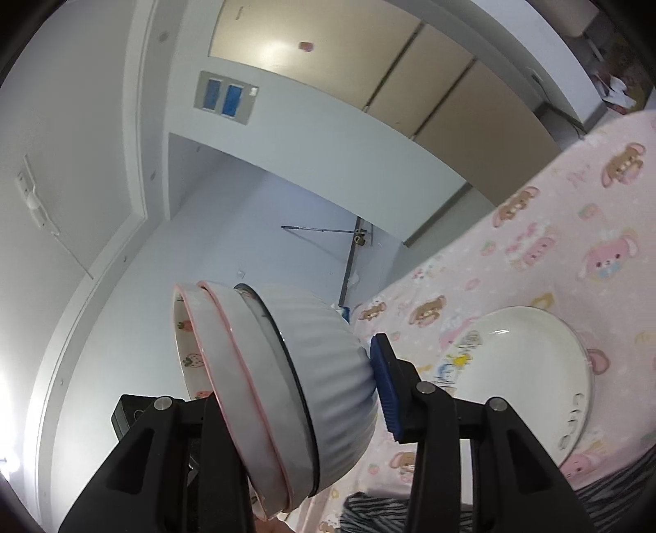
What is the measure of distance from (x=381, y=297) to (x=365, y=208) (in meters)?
1.50

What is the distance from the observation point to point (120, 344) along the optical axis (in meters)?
1.76

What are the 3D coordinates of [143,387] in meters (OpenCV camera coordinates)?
(-1.706, 1.056, 1.710)

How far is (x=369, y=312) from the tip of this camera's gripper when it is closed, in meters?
0.52

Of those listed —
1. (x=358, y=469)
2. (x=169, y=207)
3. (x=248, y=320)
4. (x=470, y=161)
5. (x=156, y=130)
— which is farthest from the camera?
(x=169, y=207)

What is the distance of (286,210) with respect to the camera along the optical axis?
3.38m

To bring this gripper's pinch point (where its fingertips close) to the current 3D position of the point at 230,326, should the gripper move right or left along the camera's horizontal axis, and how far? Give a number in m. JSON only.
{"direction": "left", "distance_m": 0.031}

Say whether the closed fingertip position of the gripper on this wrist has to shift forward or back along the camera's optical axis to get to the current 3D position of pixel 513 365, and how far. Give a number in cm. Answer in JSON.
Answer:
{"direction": "forward", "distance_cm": 8.1}

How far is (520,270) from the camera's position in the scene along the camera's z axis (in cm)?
25.6

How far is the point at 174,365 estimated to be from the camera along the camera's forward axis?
1.95m

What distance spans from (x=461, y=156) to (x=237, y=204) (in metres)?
2.82

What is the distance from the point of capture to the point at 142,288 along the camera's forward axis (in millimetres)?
2111

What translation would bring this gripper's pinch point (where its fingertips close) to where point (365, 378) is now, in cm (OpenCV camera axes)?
(1.4, 0.4, -3.8)

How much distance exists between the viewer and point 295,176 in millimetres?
1852

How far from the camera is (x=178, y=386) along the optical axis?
1883 mm

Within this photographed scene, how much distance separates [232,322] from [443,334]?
1.173 feet

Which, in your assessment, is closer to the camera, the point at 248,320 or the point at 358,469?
the point at 248,320

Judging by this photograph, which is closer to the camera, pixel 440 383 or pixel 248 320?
pixel 248 320

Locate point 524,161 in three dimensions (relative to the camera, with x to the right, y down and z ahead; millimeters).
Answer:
(937, -533, 831)

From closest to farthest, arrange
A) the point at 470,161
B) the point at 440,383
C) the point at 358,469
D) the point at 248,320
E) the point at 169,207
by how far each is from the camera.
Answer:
the point at 248,320 < the point at 440,383 < the point at 358,469 < the point at 470,161 < the point at 169,207

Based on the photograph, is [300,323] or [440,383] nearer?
[300,323]

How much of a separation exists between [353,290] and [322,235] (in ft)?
3.18

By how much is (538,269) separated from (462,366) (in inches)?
6.07

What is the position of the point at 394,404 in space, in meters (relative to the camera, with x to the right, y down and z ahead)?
(0.022, 0.044, 0.074)

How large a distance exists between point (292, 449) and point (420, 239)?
2094 millimetres

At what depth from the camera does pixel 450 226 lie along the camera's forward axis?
1.64m

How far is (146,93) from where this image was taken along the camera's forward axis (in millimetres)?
1113
